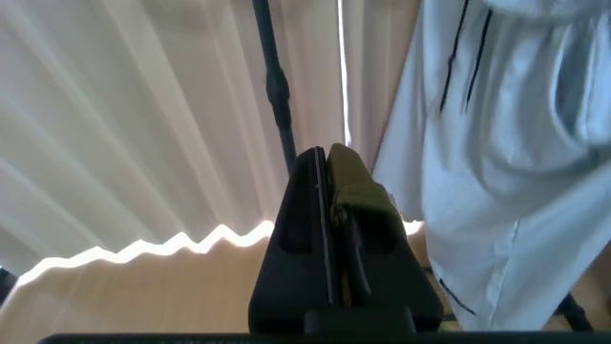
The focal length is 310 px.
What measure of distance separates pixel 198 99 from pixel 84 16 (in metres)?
0.24

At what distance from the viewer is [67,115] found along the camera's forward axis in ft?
2.34

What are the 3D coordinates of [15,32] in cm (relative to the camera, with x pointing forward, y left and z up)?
(57.6, 53.7, 26.1)

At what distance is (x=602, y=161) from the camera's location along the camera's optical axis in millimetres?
324

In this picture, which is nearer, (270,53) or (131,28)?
(270,53)

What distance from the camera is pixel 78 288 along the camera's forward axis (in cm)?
114.1

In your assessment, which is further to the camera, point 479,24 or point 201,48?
point 201,48

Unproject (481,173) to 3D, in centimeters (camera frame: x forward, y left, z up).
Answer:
(50.9, -29.7, -0.3)

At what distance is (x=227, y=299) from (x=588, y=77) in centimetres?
105.4

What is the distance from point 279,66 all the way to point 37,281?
1.37m

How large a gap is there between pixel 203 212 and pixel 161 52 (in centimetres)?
54.9

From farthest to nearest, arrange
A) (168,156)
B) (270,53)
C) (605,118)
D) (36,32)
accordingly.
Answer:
(168,156) → (36,32) → (270,53) → (605,118)

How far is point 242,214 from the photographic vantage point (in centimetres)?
103.2

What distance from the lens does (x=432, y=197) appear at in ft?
2.06

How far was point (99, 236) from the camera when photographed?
109.6 cm

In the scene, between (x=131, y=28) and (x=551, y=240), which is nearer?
(x=551, y=240)

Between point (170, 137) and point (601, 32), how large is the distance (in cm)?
78.1

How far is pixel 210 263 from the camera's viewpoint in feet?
3.72

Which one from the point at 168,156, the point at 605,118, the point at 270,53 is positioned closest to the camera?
the point at 605,118

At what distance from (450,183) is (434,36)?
271 millimetres

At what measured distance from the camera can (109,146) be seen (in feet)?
2.59

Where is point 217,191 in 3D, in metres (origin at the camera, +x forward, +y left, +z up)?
(0.939, 0.258, -0.061)

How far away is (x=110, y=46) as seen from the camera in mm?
604
